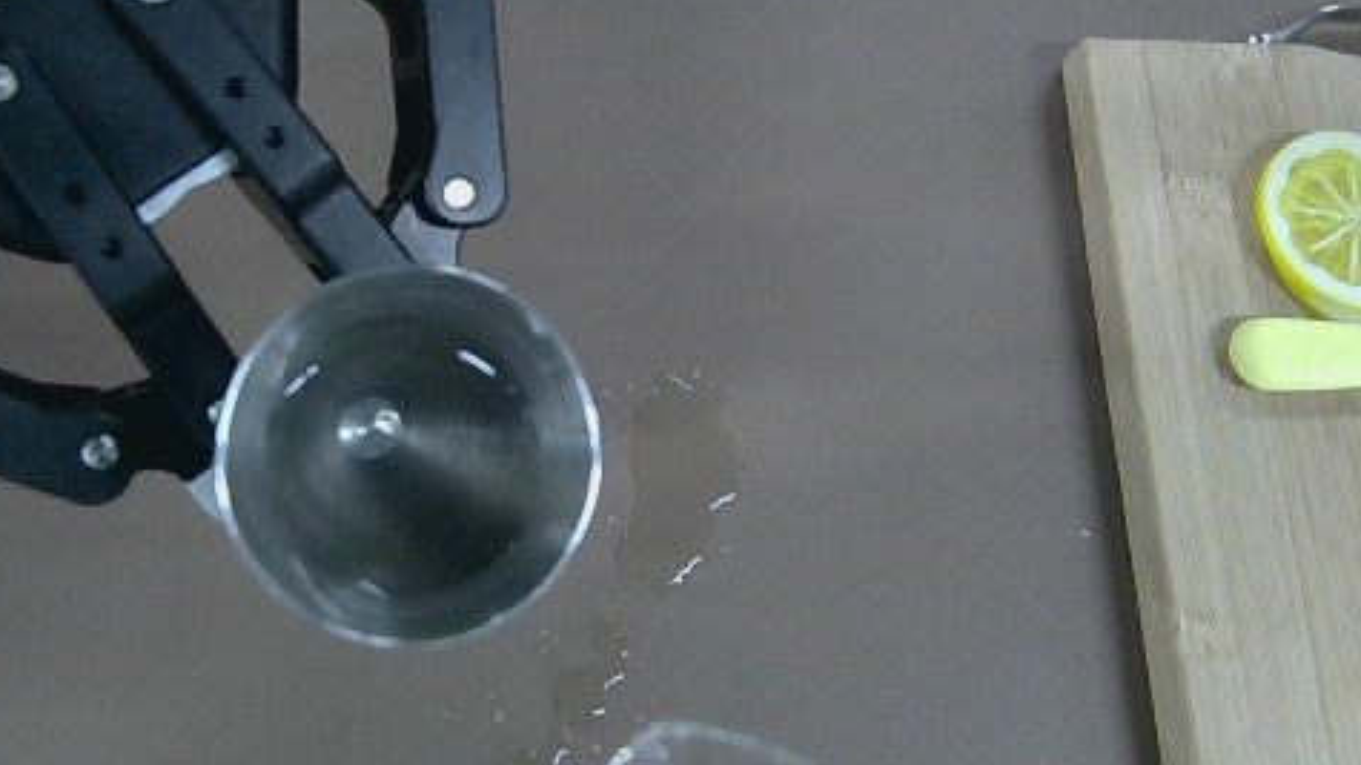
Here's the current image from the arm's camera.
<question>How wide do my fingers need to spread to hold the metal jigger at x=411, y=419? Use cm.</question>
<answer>4.8 cm.</answer>
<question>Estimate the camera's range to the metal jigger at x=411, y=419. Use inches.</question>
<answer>7.3 in.</answer>
